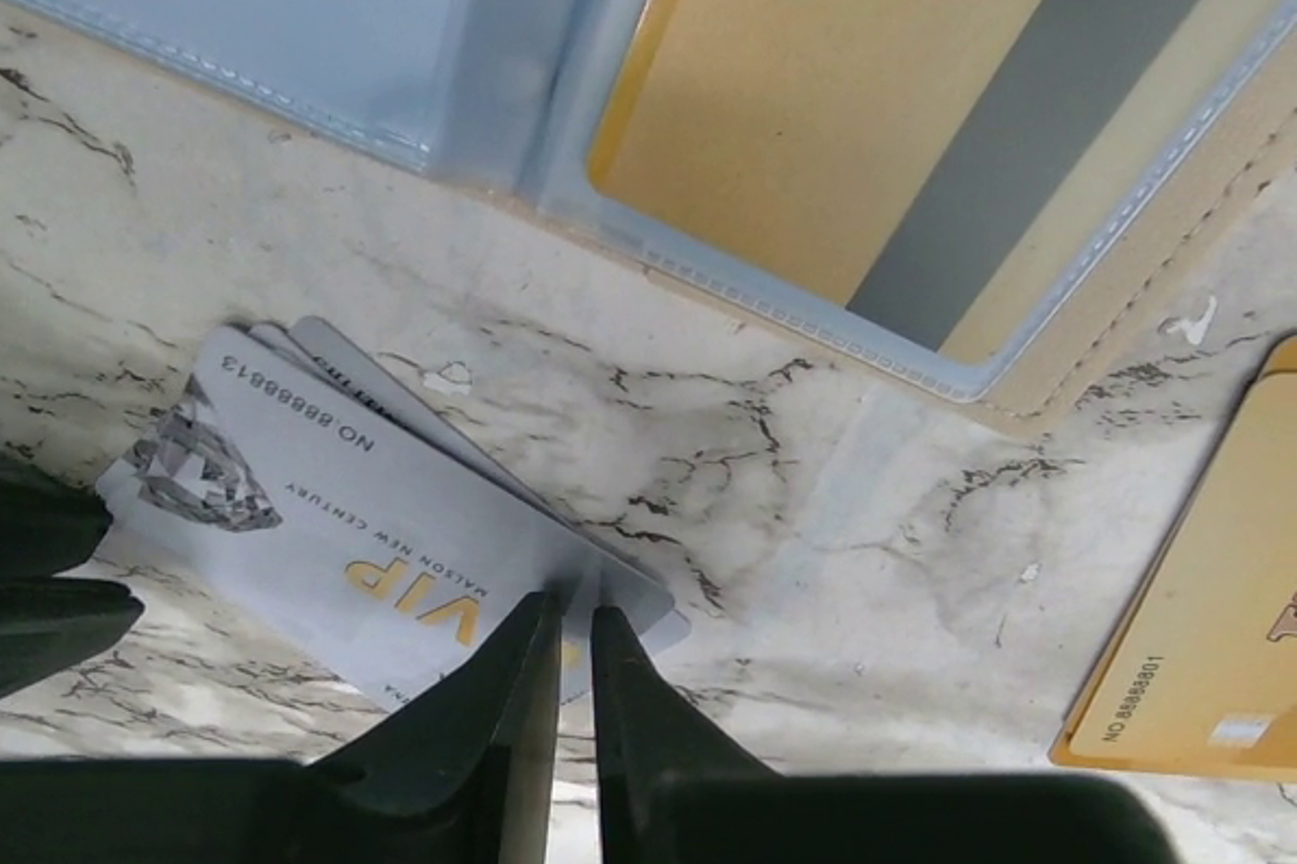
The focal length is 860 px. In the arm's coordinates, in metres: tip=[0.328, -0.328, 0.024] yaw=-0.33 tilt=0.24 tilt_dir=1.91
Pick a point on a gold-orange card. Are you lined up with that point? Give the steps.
Gold-orange card: at (1193, 684)
Spot straight below the gripper: (577, 599)
Gap right in the image ≈ 0.110 m
Gap up in the image ≈ -0.009 m
Image right, in the arm's axes = (cos(yaw), sin(yaw)) = (cos(-0.33), sin(-0.33)) = (0.946, -0.324)
Image up, in the arm's axes = (-sin(yaw), cos(yaw)) = (0.324, 0.946)
Move = gap right * image right + gap up * image up = 0.110 * (0.946, -0.324) + (-0.009) * (0.324, 0.946) = (0.101, -0.044) m
Target = tip + move = (0.328, -0.328) + (0.101, -0.044) = (0.429, -0.372) m
Distance to move = sqrt(0.101^2 + (-0.044)^2) = 0.110 m
Lined up (within 0.02 m)? 0.110 >= 0.02, so no
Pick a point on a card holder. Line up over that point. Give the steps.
Card holder: at (956, 186)
Spot straight below the gripper: (577, 599)
Gap right in the image ≈ 0.046 m
Gap up in the image ≈ 0.079 m
Image right, in the arm's axes = (cos(yaw), sin(yaw)) = (cos(-0.33), sin(-0.33)) = (0.946, -0.324)
Image up, in the arm's axes = (-sin(yaw), cos(yaw)) = (0.324, 0.946)
Move = gap right * image right + gap up * image up = 0.046 * (0.946, -0.324) + 0.079 * (0.324, 0.946) = (0.069, 0.060) m
Target = tip + move = (0.328, -0.328) + (0.069, 0.060) = (0.397, -0.268) m
Distance to move = sqrt(0.069^2 + 0.060^2) = 0.091 m
Lined up already (within 0.02 m)? 0.091 >= 0.02, so no
